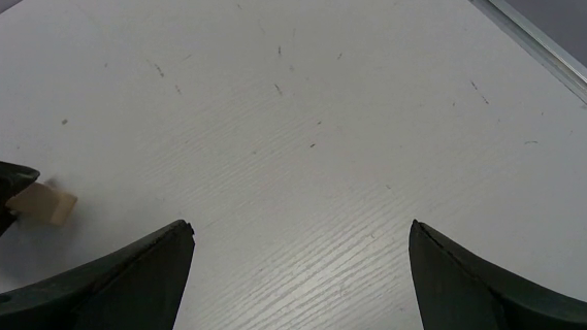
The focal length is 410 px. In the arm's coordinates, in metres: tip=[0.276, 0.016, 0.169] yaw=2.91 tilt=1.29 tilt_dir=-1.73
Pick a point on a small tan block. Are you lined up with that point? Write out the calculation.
Small tan block: at (43, 204)
Going straight down, the gripper lands at: (359, 292)
Offset right in the image ≈ -0.279 m
Offset up in the image ≈ 0.080 m
Image right, in the arm's axes = (cos(yaw), sin(yaw)) = (cos(2.91), sin(2.91)) = (-0.973, 0.230)
Image up, in the arm's axes = (-sin(yaw), cos(yaw)) = (-0.230, -0.973)
Move = offset right * image right + offset up * image up = -0.279 * (-0.973, 0.230) + 0.080 * (-0.230, -0.973) = (0.253, -0.142) m
Target = tip + move = (0.276, 0.016) + (0.253, -0.142) = (0.529, -0.126) m
Length of the move = sqrt(0.253^2 + (-0.142)^2) = 0.290 m
Lined up (within 0.02 m)? 0.290 >= 0.02, so no
